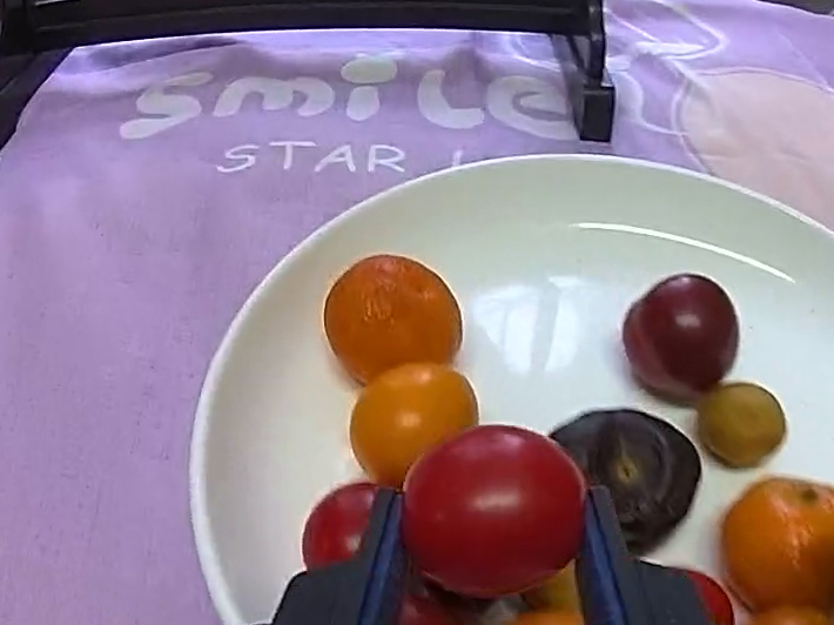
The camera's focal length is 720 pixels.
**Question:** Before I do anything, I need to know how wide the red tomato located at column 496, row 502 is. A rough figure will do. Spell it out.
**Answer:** twenty-eight millimetres

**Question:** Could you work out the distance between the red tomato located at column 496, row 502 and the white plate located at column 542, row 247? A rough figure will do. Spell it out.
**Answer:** one hundred seventy-seven millimetres

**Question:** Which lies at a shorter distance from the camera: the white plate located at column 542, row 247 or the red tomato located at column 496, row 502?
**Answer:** the red tomato

